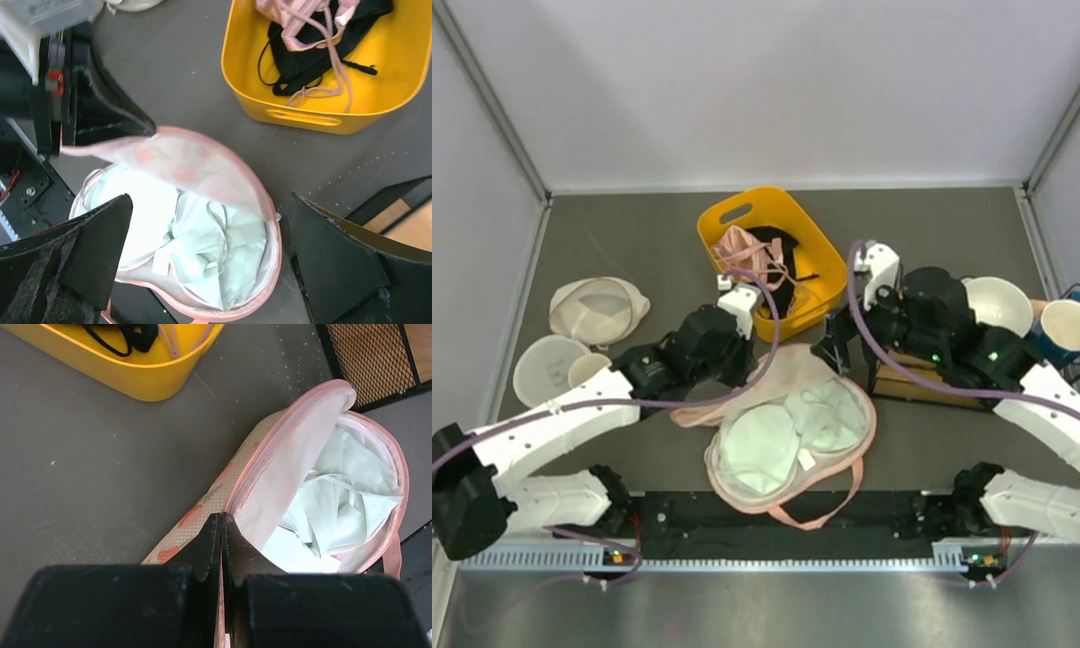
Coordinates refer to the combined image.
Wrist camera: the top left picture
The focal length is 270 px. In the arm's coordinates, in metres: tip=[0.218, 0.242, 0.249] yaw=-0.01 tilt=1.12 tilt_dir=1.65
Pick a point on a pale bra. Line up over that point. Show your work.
Pale bra: pixel (202, 243)
Where the gripper would land: (240, 216)
Error right in the picture ≈ -0.048 m
Error up in the picture ≈ -0.033 m
Picture right, in the arm's axes = (cos(yaw), sin(yaw)) = (cos(-0.01), sin(-0.01)) = (1.000, -0.010)
Picture up, in the arm's axes = (-sin(yaw), cos(yaw)) = (0.010, 1.000)
Move = error right × picture right + error up × picture up = -0.048 × (1.000, -0.010) + (-0.033) × (0.010, 1.000) = (-0.048, -0.033) m
Goal = tip + move = (0.218, 0.242) + (-0.048, -0.033) = (0.170, 0.209) m
Length of the move = √((-0.048)² + (-0.033)²) = 0.058 m
Lined up before the move (within 0.02 m)? 0.058 ≥ 0.02, so no
